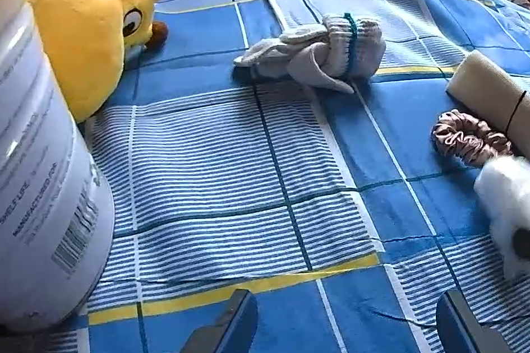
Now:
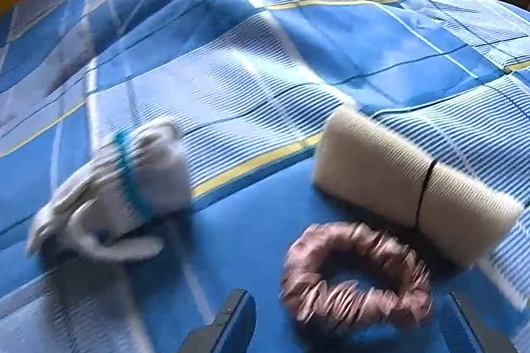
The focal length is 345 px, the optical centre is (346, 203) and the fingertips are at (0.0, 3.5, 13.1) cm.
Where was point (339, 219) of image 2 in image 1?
[466, 112]
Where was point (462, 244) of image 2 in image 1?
out of view
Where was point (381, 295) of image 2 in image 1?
[492, 148]
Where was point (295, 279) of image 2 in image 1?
[445, 126]
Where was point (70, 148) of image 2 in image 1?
[255, 22]
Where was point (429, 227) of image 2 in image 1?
[515, 129]
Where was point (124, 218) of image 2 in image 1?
[341, 65]
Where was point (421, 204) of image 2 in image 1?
[514, 113]
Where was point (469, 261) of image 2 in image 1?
out of view
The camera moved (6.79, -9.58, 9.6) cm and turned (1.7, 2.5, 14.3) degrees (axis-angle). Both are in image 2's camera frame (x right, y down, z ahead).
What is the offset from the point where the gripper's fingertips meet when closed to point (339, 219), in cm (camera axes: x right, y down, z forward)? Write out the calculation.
In image 1: (466, 112)
Lens distortion: too large to triangulate
Depth by eye ≈ 18.3 cm
Right of the camera = (x − centre x) × depth ÷ focal length = (339 − 346) × 18.3 ÷ 345 = -0.4 cm
Down from the camera = (y − centre y) × depth ÷ focal length = (219 − 203) × 18.3 ÷ 345 = 0.8 cm
Offset = (right, down, depth) − fingertips = (-0.4, 0.8, 18.3) − (0.0, 3.5, 13.1) = (-0.4, -2.7, 5.2) cm
Would closing now pinch that exact spot? no
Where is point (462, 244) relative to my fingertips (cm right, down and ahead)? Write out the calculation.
In image 1: out of view, so can't triangulate
Depth by eye ≈ 15.5 cm
Right of the camera ≈ 5.4 cm
Down from the camera ≈ 1.9 cm
Offset = (right, down, depth) − fingertips = (5.4, 1.9, 15.5) − (0.0, 3.5, 13.1) = (5.4, -1.6, 2.4) cm
Would closing now pinch that exact spot? no
